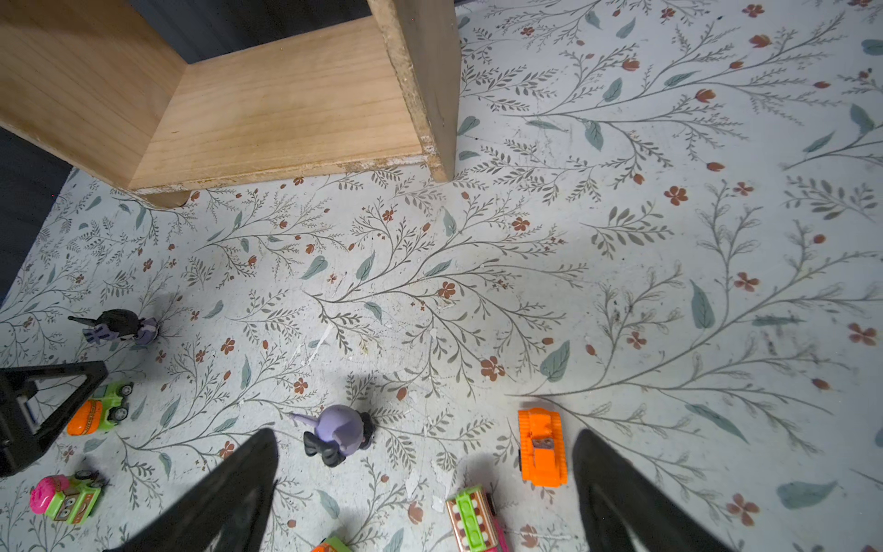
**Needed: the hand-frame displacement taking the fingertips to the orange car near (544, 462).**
Right by 7.7 centimetres; down by 10.3 centimetres; forward by 6.0 centimetres

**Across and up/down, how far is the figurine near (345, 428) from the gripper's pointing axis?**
Left by 5.5 centimetres; down by 10.8 centimetres

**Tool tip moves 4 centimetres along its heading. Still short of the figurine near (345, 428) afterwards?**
Yes

